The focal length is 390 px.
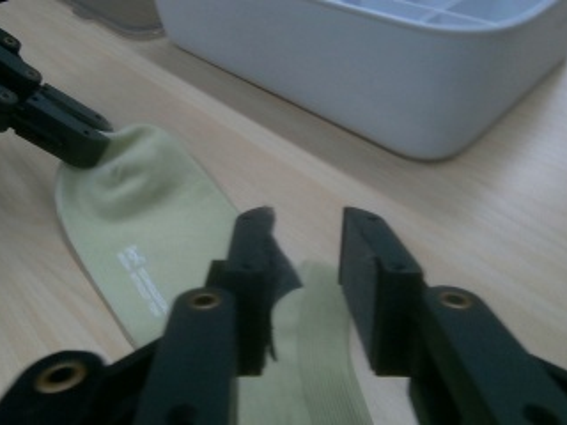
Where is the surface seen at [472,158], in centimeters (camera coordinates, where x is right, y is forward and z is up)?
(11.3, 23.4, 3.2)

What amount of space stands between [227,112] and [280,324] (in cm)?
16.9

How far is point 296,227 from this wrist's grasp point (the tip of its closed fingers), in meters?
0.09

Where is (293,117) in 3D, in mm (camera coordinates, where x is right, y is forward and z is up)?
(6, 267, 66)

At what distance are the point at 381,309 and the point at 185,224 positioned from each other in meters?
0.15

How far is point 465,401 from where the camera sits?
0.166 ft

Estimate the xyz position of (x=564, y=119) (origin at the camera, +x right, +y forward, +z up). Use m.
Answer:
(0.183, 0.256, 0.061)

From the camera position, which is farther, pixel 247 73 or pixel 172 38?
pixel 172 38

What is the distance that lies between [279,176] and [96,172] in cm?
10.3

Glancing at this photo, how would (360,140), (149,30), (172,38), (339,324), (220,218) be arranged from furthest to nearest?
1. (149,30)
2. (172,38)
3. (360,140)
4. (220,218)
5. (339,324)

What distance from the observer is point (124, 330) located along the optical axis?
0.557 ft

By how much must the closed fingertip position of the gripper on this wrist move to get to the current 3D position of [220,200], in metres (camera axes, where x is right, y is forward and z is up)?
(-0.040, 0.102, 0.015)

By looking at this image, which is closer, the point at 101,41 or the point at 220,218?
the point at 220,218

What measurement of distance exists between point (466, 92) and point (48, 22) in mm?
427

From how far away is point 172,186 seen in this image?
0.706 ft

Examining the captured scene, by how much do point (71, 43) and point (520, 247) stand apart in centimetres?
40.9

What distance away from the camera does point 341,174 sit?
0.752 ft

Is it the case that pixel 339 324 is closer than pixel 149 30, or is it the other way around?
pixel 339 324

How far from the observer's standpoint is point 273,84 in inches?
10.68

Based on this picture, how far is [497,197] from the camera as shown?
21.3 cm

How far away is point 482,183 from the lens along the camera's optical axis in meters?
0.22

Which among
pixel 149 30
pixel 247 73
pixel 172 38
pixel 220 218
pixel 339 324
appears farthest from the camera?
pixel 149 30

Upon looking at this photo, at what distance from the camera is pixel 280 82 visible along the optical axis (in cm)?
26.5

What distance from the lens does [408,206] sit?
8.29 inches

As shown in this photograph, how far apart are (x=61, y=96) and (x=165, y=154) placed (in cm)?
6.1

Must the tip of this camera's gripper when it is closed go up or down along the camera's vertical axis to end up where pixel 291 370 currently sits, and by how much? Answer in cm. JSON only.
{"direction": "down", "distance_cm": 5.3}

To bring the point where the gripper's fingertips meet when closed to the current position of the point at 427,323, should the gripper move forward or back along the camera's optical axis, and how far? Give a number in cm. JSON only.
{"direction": "back", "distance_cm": 4.8}
